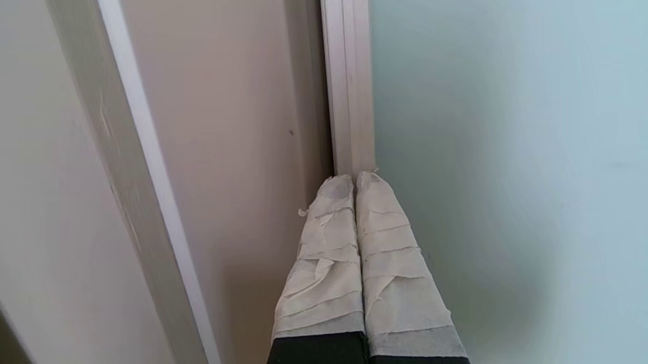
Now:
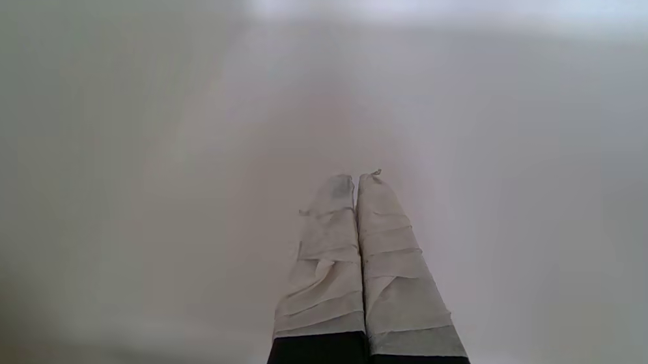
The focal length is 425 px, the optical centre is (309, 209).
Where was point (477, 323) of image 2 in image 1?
out of view
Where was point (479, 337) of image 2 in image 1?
out of view
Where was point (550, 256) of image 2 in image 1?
out of view
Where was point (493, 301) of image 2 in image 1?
out of view
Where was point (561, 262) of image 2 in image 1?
out of view
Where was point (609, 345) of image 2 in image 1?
out of view
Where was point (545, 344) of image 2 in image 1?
out of view
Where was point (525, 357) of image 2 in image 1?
out of view
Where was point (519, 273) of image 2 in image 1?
out of view
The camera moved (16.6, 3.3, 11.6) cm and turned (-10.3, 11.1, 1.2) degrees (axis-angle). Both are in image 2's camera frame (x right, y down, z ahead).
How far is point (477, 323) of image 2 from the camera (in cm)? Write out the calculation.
Match in image 1: out of view, so can't triangulate
Depth by eye ≈ 22.9 cm
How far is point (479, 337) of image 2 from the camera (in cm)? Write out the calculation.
Match in image 1: out of view, so can't triangulate
Depth by eye ≈ 22.4 cm
